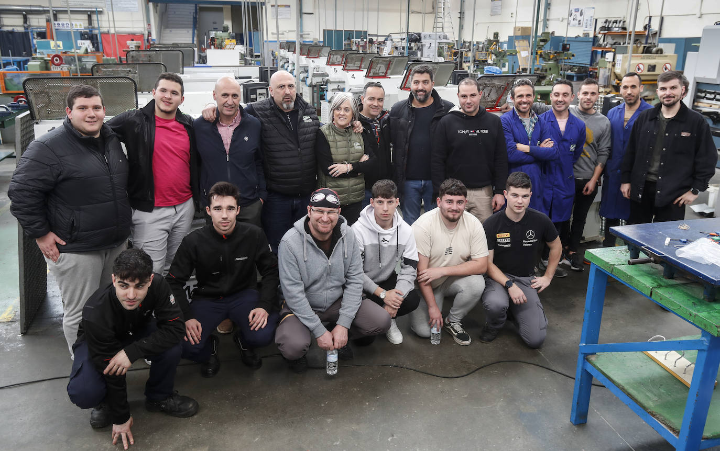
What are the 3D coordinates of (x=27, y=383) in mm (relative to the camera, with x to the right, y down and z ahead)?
(-1758, 836, 2713)

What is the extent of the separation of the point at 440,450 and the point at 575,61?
1443 centimetres

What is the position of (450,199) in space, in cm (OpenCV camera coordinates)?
(55, -16, 308)

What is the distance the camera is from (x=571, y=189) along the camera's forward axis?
12.8 feet

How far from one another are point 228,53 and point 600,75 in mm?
6503

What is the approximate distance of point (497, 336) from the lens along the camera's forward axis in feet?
10.8

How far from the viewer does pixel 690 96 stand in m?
7.06

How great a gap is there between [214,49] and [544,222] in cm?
832

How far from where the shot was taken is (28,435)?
2.34 m

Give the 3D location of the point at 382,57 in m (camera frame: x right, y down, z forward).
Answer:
(0.29, -2.13, 6.48)

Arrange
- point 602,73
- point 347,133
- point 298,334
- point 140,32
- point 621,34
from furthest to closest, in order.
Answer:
point 140,32, point 621,34, point 602,73, point 347,133, point 298,334

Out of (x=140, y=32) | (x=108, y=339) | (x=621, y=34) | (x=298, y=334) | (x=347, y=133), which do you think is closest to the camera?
(x=108, y=339)

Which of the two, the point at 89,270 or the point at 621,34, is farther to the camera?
the point at 621,34

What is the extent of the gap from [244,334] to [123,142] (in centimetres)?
125

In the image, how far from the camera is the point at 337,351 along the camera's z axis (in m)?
2.93

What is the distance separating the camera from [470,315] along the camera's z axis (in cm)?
359

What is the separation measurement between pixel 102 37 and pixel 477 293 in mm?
17837

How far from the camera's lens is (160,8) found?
72.4 ft

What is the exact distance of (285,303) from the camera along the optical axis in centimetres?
296

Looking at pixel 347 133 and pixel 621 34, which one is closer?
pixel 347 133

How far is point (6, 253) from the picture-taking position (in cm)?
449

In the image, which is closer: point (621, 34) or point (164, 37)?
point (621, 34)

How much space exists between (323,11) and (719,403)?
75.4 ft
